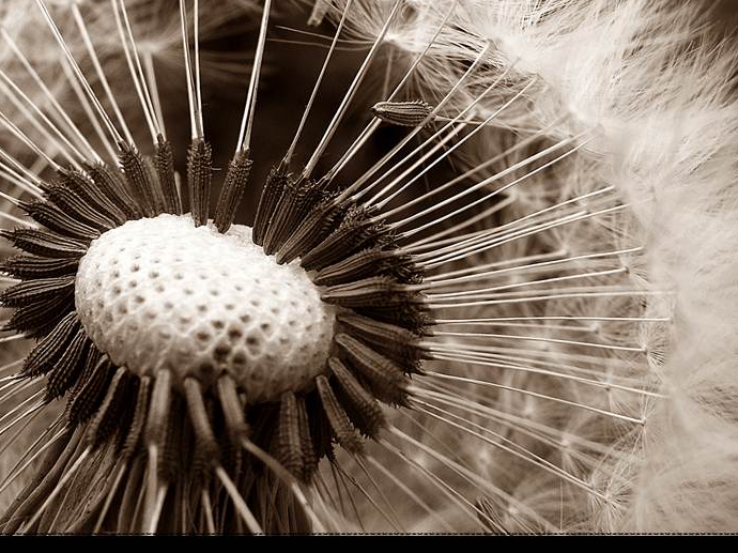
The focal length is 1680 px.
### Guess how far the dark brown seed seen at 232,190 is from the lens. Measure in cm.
Around 6.8 cm.

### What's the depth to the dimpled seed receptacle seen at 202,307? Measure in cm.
Around 6.4 cm.

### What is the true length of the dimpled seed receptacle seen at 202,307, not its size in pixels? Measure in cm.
Around 1.0 cm.

